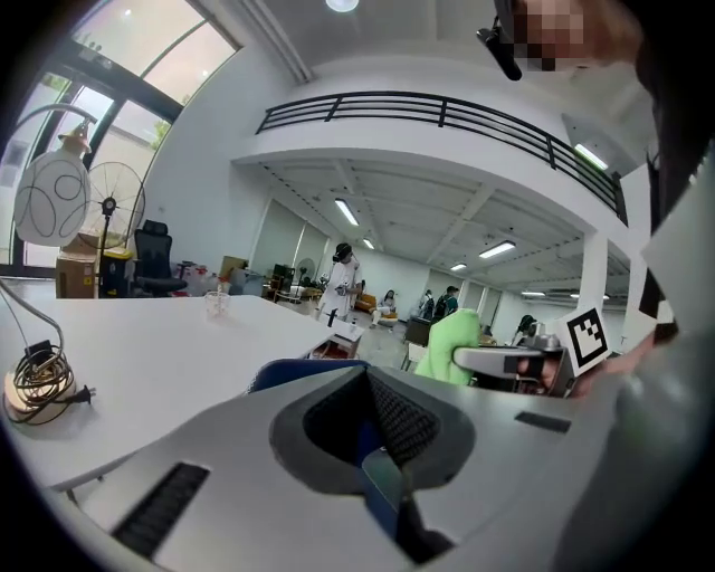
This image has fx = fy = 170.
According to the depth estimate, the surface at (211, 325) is 0.45 m from the camera.
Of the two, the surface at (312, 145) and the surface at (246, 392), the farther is the surface at (312, 145).
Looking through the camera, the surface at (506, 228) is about 2.36 m away.
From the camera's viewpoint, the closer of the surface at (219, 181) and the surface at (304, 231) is the surface at (219, 181).
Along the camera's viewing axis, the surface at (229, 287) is 2.52 m out.
